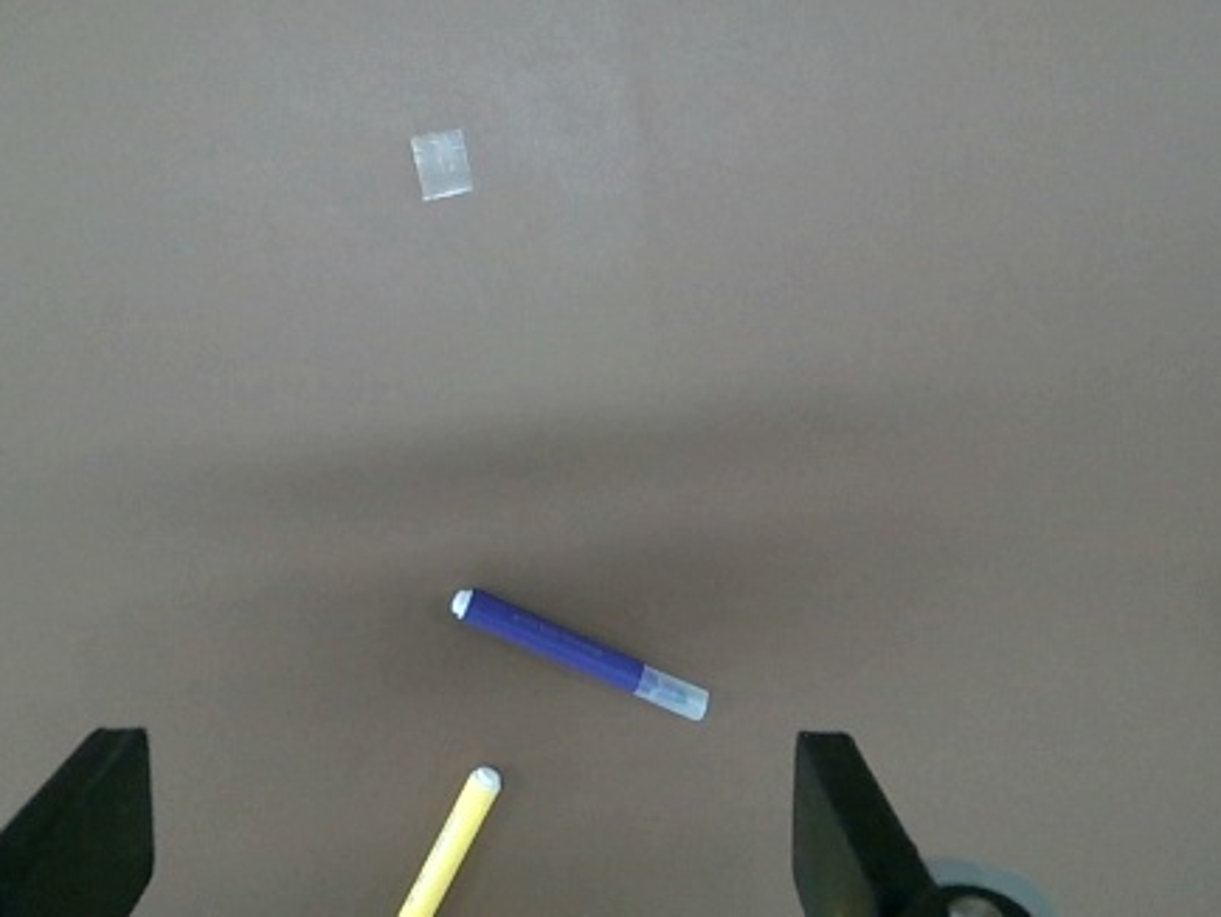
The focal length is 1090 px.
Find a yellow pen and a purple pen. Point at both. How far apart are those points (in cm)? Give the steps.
Yellow pen: at (482, 789), depth: about 53.0 cm
Purple pen: at (482, 611), depth: about 52.0 cm
Offset in the image plane: about 8.9 cm
Depth offset = 53.0 - 52.0 = 1.0 cm
Total distance = sqrt(offset in the image plane^2 + depth offset^2) = sqrt(8.9^2 + 1.0^2) = 9.0 cm
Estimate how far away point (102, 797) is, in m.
0.135
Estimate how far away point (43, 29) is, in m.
0.502
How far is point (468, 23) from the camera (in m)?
0.504
